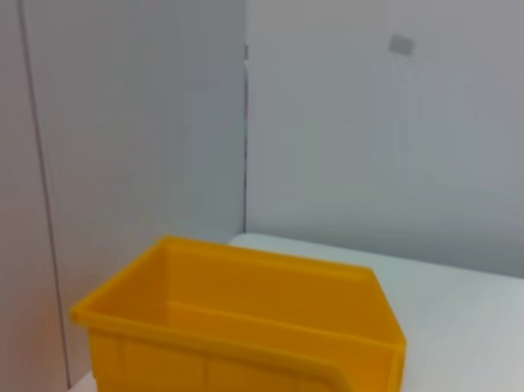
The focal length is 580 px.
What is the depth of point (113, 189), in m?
0.519
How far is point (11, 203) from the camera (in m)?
0.406
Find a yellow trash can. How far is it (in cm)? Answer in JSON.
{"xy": [238, 304], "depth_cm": 50.4}
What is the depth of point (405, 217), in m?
0.819
